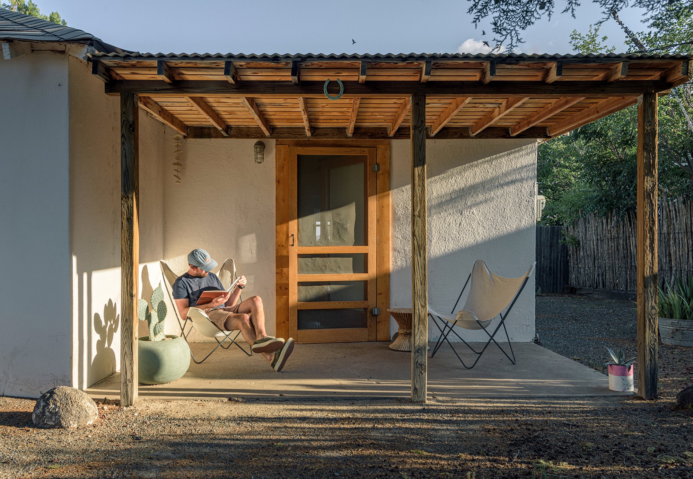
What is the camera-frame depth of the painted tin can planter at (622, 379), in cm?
382.8
